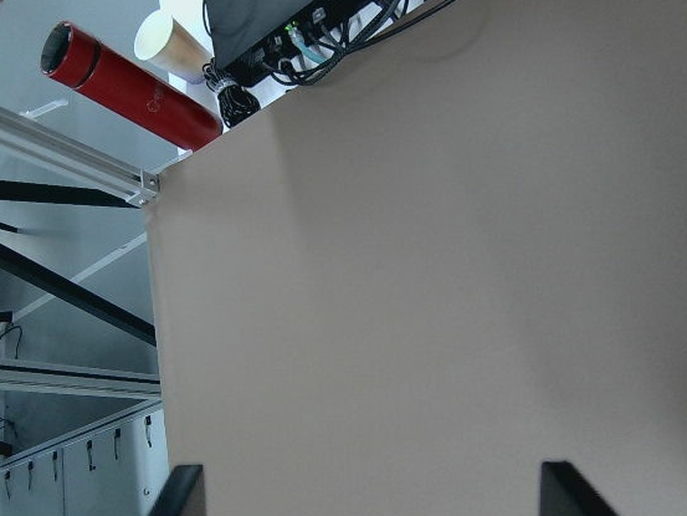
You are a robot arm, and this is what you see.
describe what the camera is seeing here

A mostly bare beige surface with the gripper tips at the bottom edge, a red bottle, a paper cup and a black device with cables at the top, and metal framing and a panel with hooks off to the left.

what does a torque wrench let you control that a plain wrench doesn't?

How tightly a fastener is turned

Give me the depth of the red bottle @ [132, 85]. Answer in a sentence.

The camera's distance to the red bottle @ [132, 85] comes out to 669 millimeters.

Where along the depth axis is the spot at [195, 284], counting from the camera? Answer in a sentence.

The estimated depth of the spot at [195, 284] from the camera is 670 millimeters.

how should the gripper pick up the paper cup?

Grip it lightly around the side so the thin wall doesn't crush, and keep it upright in case there's liquid in it.

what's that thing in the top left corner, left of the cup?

It's a red cylindrical bottle with a dark top, like a thermos.

